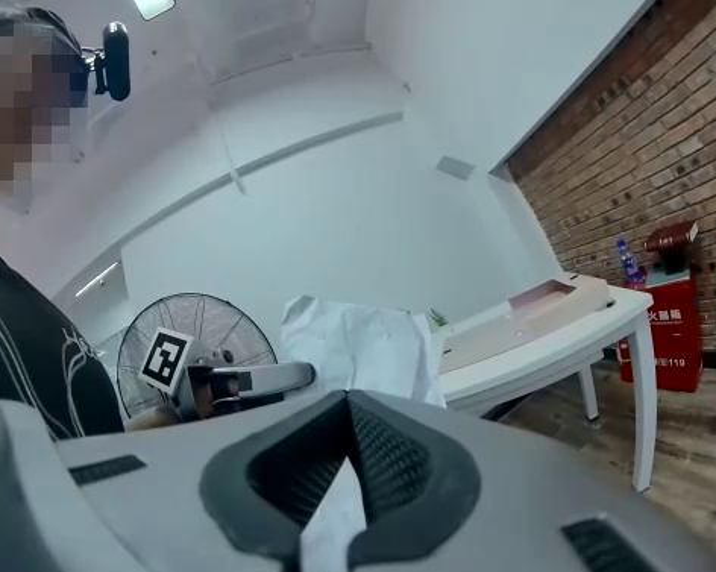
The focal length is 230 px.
What is the Euclidean distance between the spot at pixel [416, 201] and the fan at [194, 326] in cm? Answer: 133.4
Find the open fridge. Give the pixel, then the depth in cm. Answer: not visible
How far is the spot at pixel [505, 314] to the spot at pixel [366, 158] in cm? Answer: 115.6
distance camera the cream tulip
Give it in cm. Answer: cream tulip not found
